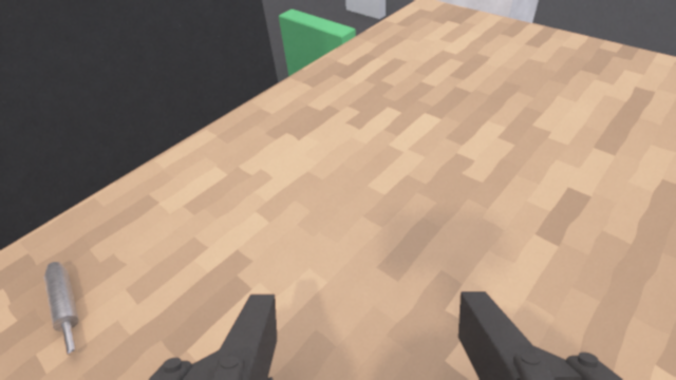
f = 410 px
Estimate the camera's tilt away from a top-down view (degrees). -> 45
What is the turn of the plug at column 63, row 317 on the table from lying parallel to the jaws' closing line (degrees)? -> 57
